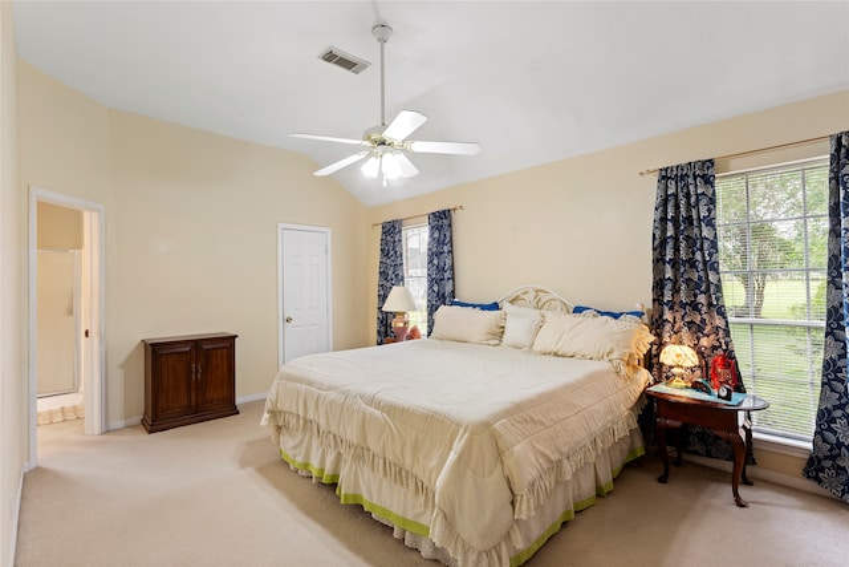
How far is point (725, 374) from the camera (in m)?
2.768
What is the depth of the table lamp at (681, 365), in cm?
289.3
